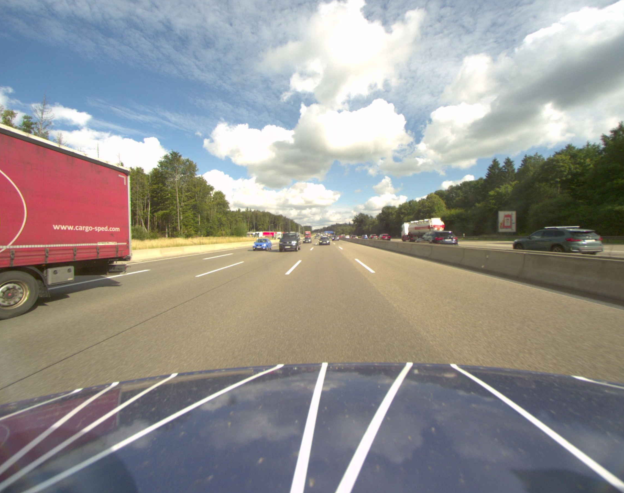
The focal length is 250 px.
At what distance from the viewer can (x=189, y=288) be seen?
8.80 meters

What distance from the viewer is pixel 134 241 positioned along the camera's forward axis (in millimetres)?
8935

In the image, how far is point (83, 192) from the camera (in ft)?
23.1

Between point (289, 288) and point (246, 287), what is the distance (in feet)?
4.79

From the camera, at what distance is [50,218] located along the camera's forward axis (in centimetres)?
625

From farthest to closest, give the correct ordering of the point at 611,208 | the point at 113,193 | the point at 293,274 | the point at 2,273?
the point at 611,208, the point at 293,274, the point at 113,193, the point at 2,273

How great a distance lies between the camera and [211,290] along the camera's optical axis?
27.5 ft

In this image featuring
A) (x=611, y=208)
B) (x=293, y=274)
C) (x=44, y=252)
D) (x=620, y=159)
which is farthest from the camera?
(x=620, y=159)

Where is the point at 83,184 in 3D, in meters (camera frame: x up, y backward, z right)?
(1.68, -7.04, -6.10)

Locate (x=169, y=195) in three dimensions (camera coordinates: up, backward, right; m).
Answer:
(15.02, -75.62, -41.55)

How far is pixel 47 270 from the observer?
637 centimetres

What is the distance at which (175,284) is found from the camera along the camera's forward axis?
32.0 feet

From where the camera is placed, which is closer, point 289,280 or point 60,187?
point 60,187

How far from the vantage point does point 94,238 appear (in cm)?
735

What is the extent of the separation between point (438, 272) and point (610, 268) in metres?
5.04

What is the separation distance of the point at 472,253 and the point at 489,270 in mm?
1496

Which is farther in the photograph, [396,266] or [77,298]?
[396,266]

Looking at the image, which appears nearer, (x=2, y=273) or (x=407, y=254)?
(x=2, y=273)

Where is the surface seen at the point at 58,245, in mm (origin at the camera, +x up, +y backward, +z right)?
(42, -6415, -6077)

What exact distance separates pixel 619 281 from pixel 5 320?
42.2 ft

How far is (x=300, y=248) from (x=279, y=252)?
4.15 m

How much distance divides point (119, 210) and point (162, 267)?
338 inches

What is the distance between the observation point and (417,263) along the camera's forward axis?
13.1 meters
